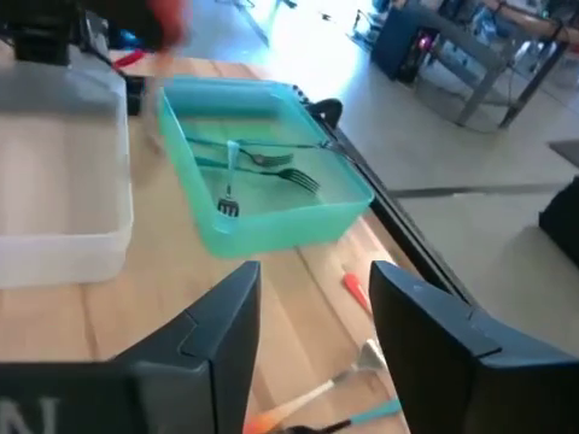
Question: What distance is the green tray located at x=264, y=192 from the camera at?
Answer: 0.481 m

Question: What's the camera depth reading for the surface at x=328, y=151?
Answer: 0.480 m

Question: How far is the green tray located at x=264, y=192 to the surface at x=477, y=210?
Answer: 2.123 m

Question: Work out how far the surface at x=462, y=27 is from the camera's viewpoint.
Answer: 3.179 m

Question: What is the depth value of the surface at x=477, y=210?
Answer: 2.285 m

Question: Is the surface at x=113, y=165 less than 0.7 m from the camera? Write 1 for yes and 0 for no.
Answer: 1

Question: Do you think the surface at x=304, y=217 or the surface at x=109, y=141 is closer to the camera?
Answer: the surface at x=304, y=217

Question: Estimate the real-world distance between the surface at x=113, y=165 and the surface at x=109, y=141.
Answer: 0.046 m

